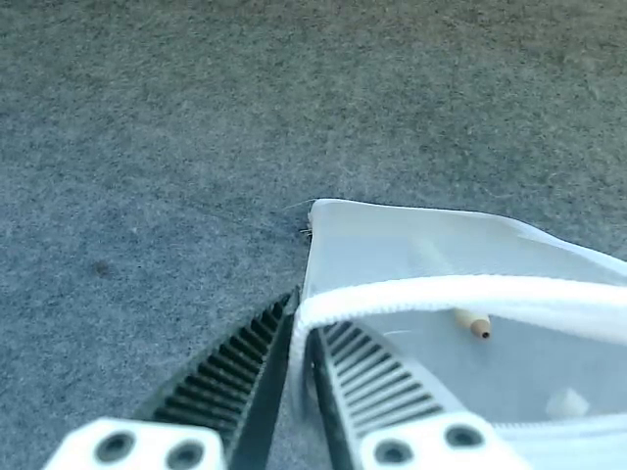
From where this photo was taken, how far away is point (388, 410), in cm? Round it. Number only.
9
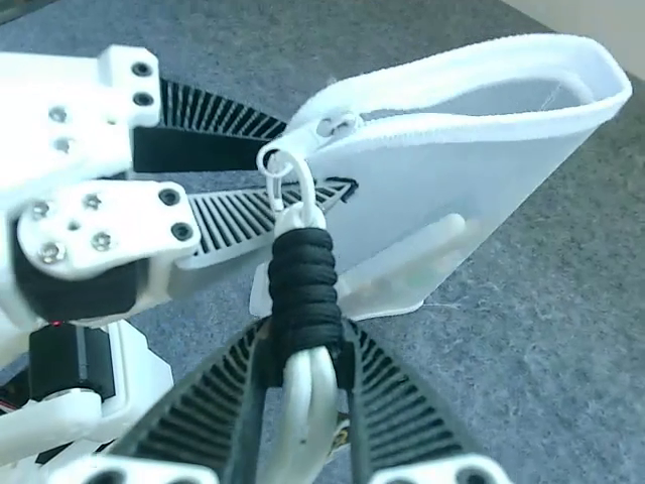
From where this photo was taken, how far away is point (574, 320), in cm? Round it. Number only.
32
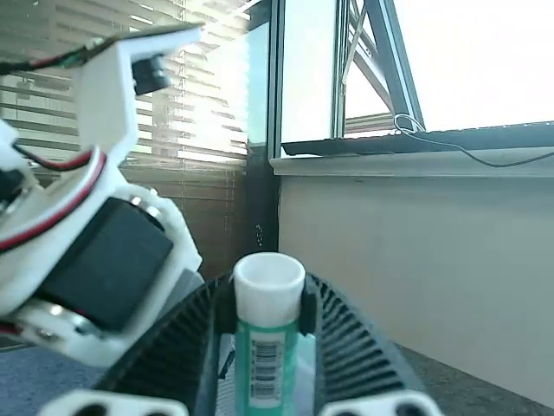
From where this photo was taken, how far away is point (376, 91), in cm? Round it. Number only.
115
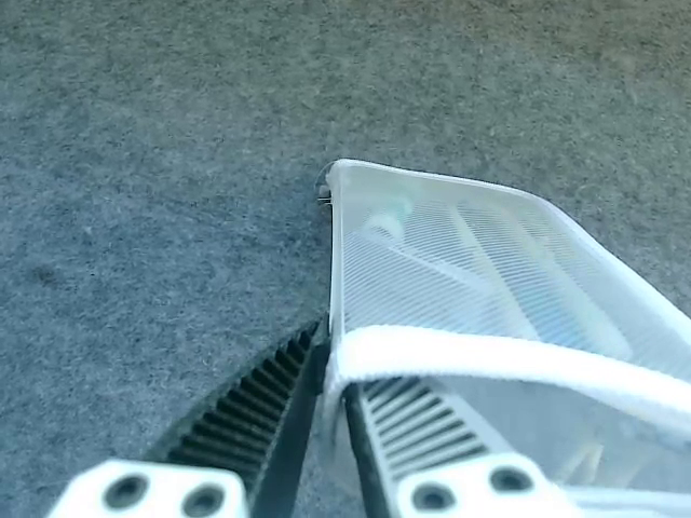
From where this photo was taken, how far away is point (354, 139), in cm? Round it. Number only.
31
